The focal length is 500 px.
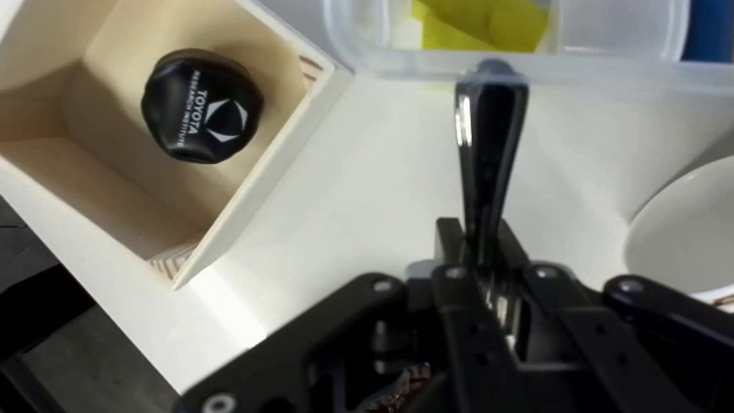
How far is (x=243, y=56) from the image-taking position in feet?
0.90

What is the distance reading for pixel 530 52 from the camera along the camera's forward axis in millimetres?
248

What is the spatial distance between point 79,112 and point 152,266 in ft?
0.37

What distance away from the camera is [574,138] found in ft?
0.90

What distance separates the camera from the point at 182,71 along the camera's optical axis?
23.1cm

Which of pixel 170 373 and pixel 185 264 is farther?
pixel 170 373

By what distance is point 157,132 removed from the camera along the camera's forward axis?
24.0 cm

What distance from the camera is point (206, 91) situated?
0.764ft

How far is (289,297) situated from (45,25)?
188mm

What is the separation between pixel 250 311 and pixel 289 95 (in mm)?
132

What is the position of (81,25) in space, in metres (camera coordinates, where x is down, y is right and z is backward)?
(-0.095, -0.148, -0.264)

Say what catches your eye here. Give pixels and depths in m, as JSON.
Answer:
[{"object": "black ball", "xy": [201, 107], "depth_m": 0.235}]

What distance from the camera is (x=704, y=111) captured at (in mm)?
268

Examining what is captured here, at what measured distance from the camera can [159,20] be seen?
0.906 feet

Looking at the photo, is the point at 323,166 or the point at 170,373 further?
the point at 170,373

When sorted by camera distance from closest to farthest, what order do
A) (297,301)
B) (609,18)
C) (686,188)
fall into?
(609,18) → (686,188) → (297,301)

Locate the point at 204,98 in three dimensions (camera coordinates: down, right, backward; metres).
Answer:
(-0.050, -0.075, -0.234)

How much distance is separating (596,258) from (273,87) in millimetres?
206
